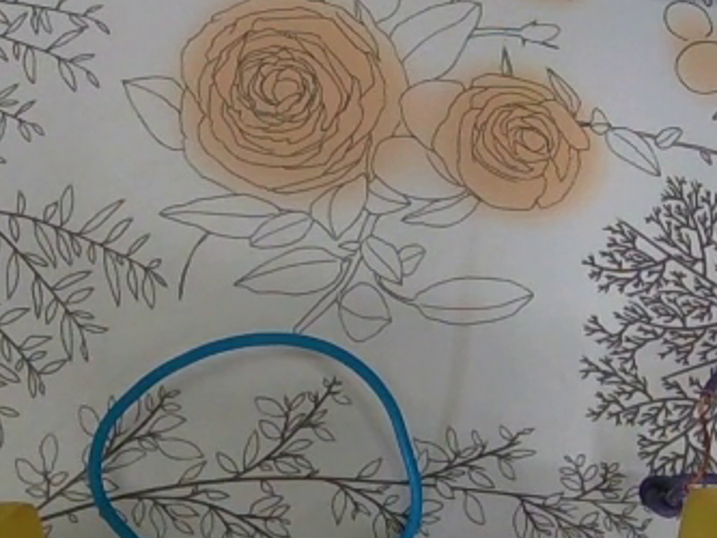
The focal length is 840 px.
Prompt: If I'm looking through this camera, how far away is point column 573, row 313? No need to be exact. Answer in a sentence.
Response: Its depth is about 15cm.

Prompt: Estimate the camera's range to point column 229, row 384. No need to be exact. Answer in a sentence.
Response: The depth is 14cm.

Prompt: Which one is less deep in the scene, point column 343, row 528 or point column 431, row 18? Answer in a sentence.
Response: I'd say point column 343, row 528.

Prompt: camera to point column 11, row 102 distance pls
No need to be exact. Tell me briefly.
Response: Roughly 14cm.

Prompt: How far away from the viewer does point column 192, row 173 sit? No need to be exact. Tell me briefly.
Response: Around 14cm.

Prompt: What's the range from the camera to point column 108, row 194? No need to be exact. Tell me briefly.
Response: About 14cm from the camera.

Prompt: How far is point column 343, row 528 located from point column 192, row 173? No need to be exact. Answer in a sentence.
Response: That's roughly 6cm.

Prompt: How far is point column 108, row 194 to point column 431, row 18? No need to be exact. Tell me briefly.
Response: Around 7cm.

